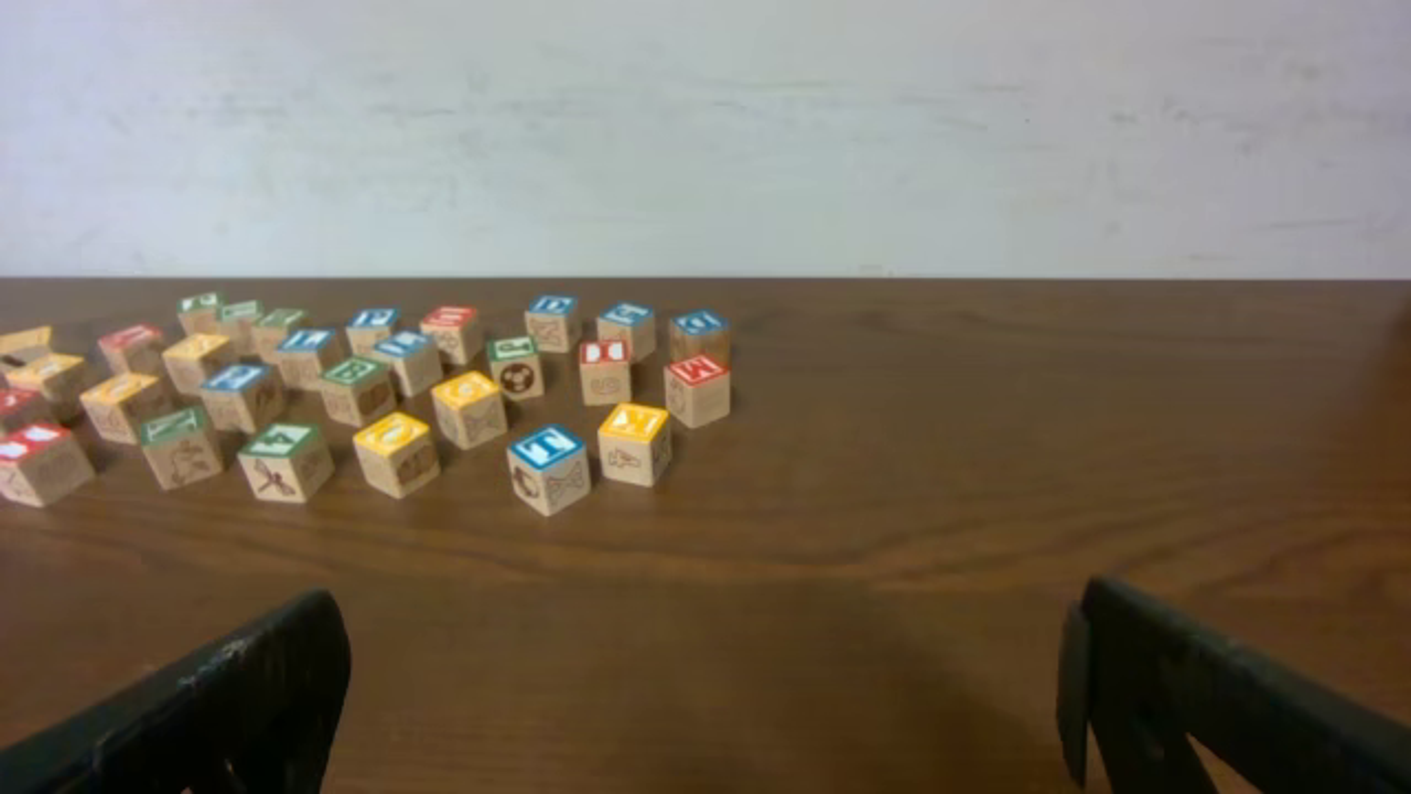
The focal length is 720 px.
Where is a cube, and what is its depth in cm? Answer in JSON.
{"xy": [552, 481], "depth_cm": 35.3}
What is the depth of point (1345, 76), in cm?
50.6
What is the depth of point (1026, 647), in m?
0.288
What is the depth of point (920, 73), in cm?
52.4
